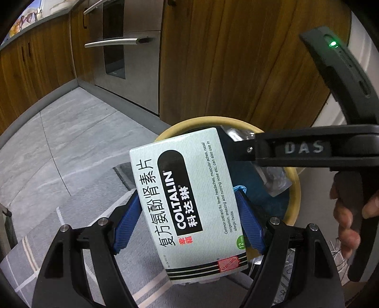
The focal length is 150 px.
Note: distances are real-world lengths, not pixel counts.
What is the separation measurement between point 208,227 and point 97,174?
1.691ft

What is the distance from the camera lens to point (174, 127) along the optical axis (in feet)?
0.864

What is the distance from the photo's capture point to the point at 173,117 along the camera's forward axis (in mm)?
490

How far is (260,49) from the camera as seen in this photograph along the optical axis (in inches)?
8.26

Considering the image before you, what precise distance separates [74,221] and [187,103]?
16.01 inches

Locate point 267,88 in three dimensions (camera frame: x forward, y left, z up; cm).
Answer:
(25.6, -17.2, 14.5)

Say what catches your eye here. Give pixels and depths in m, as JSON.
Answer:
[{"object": "box", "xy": [189, 203], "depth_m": 0.099}]

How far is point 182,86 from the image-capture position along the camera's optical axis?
38.8 cm

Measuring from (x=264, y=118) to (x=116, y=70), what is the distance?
0.619 meters

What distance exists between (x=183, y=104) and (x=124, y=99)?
366mm

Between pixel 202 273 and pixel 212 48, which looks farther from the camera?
pixel 212 48

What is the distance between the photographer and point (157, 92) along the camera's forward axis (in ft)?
1.510

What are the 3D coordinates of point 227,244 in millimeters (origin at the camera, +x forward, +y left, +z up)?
(91, -29, -66)

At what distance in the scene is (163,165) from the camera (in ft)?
0.348

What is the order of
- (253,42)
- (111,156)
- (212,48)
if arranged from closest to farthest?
(253,42), (212,48), (111,156)

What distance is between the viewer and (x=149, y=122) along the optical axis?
0.616 m

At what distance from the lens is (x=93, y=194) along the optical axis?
7.57 inches

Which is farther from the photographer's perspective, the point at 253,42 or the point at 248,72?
the point at 248,72
